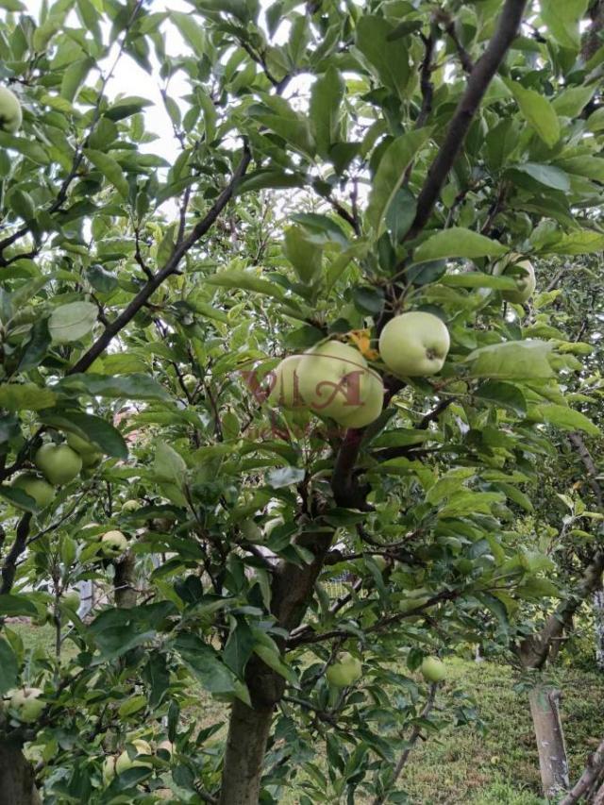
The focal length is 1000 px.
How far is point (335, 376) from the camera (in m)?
0.828
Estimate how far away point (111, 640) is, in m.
0.938
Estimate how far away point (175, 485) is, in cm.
100.2
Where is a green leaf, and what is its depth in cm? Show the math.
Pixel: (114, 387)
Opposite edges: (57, 383), (167, 392)
Size in the image = √((167 - 57)² + (392 - 383)²) = 110 px
Actual size ≈ 9.4 cm
Distance from the camera = focal length × actual size / size in the image = 1000 × 9.4 / 110 = 85.5 cm
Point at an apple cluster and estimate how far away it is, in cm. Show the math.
Pixel: (352, 373)
Opposite edges: (273, 403), (448, 335)
Size in the image = √((448 - 273)² + (403 - 335)²) = 188 px
Actual size ≈ 15.7 cm
Distance from the camera = focal length × actual size / size in the image = 1000 × 15.7 / 188 = 83.5 cm
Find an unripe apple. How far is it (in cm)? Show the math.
Pixel: (336, 381)
Opposite edges: (308, 350), (364, 415)
Size in the image = √((364 - 308)² + (415 - 350)²) = 86 px
Actual size ≈ 7.2 cm
Distance from the camera = focal length × actual size / size in the image = 1000 × 7.2 / 86 = 83.7 cm
